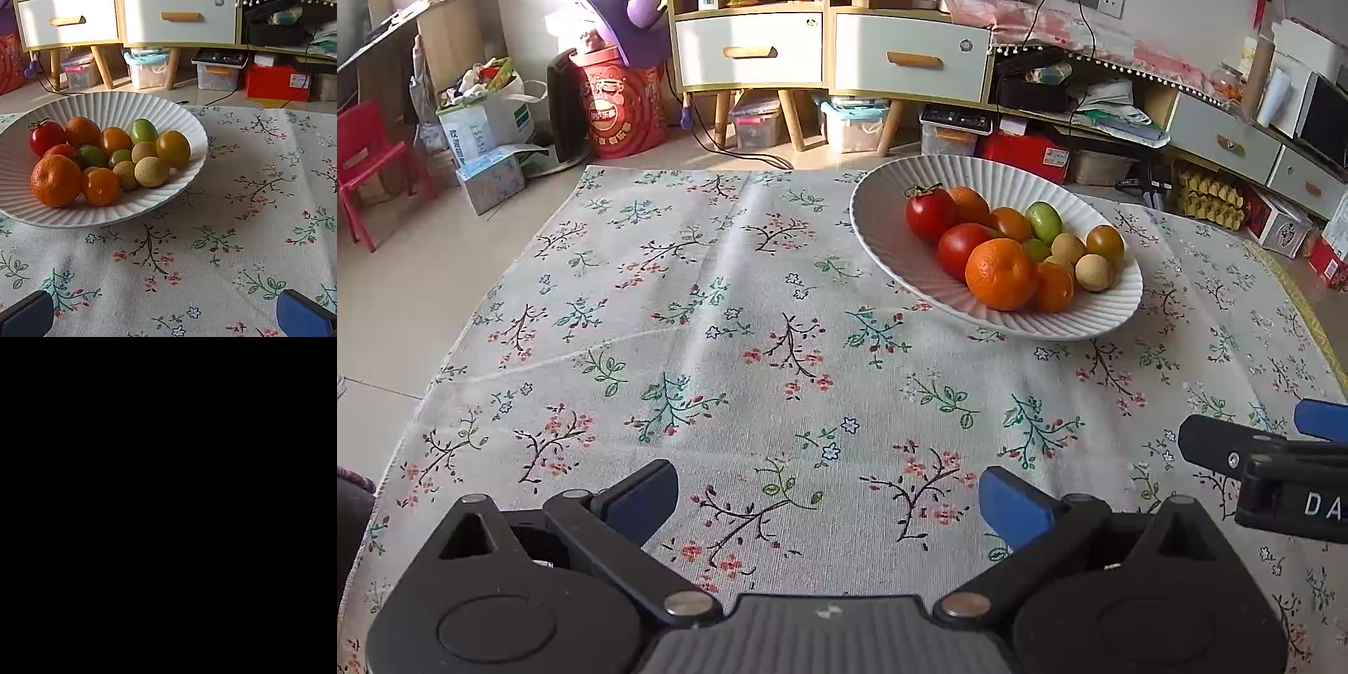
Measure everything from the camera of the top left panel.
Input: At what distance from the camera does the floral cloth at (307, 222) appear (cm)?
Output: 26.5 cm
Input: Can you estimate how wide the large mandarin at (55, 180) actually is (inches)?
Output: 1.6 in
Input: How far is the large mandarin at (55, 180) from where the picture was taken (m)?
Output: 0.246 m
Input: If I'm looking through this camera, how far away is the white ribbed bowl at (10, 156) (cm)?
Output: 30.5 cm
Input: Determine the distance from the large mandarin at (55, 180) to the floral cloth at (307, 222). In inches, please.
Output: 7.9 in
